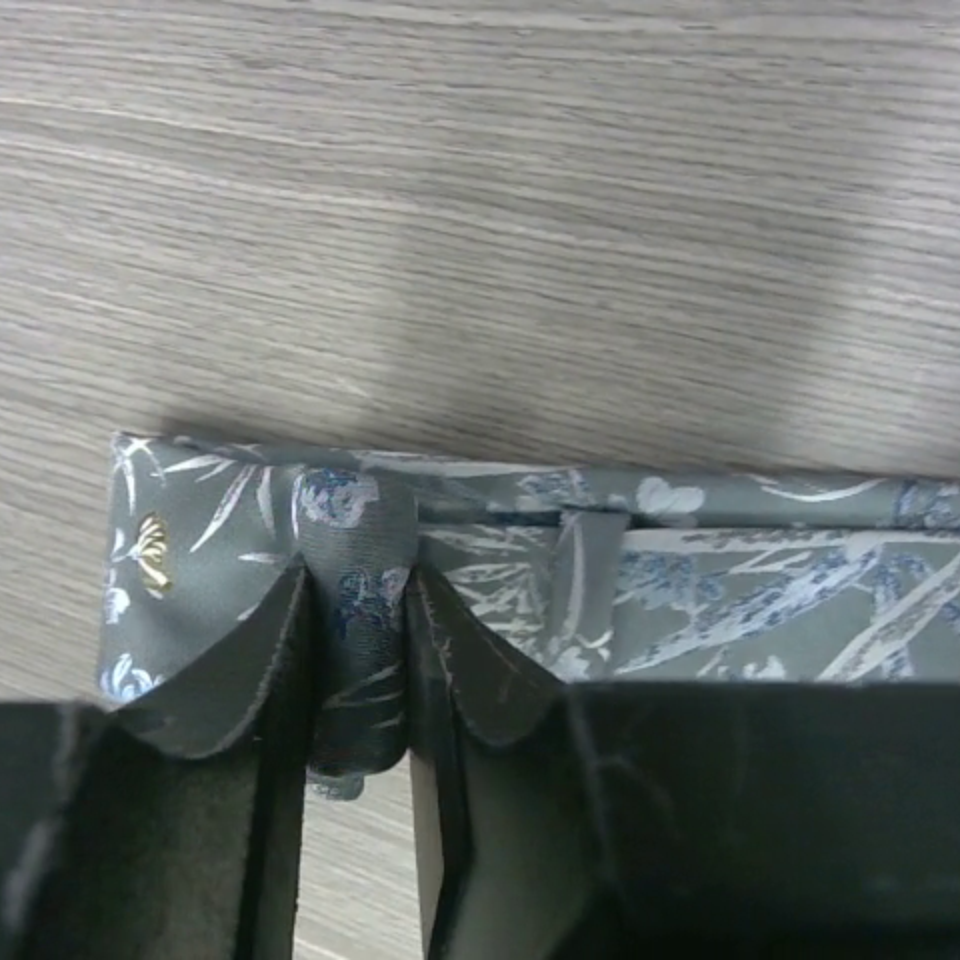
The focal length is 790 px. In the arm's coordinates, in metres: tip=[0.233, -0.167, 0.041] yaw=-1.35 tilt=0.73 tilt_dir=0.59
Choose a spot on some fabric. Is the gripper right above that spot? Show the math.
Fabric: at (629, 575)
Spot straight below the gripper: (366, 580)
Error right in the image ~ 0.048 m
Error up in the image ~ 0.000 m
Image right, in the arm's axes = (cos(yaw), sin(yaw)) = (cos(-1.35), sin(-1.35)) = (0.219, -0.976)
Image up, in the arm's axes = (-sin(yaw), cos(yaw)) = (0.976, 0.219)
Move = error right * image right + error up * image up = 0.048 * (0.219, -0.976) + 0.000 * (0.976, 0.219) = (0.011, -0.047) m
Goal = tip + move = (0.233, -0.167) + (0.011, -0.047) = (0.244, -0.214) m
Length of the move = sqrt(0.011**2 + (-0.047)**2) = 0.048 m
Lined up (within 0.02 m)? 0.048 >= 0.02, so no
